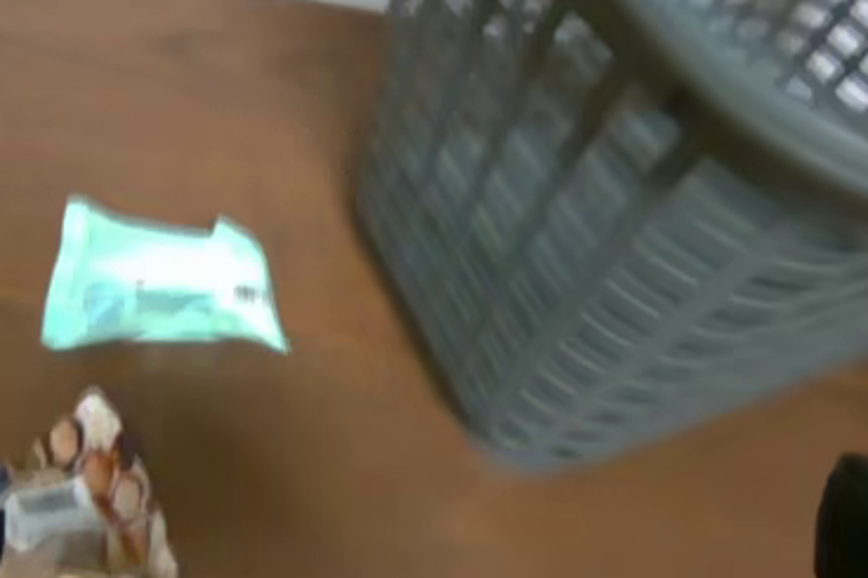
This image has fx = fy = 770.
The correct sideways move for the gripper to line up with the green packet is to the left.
The way the green packet must go, vertically in the frame, to land at the tan wrapper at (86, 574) is down.
The gripper is, relative to the tan wrapper in this image, on the right.
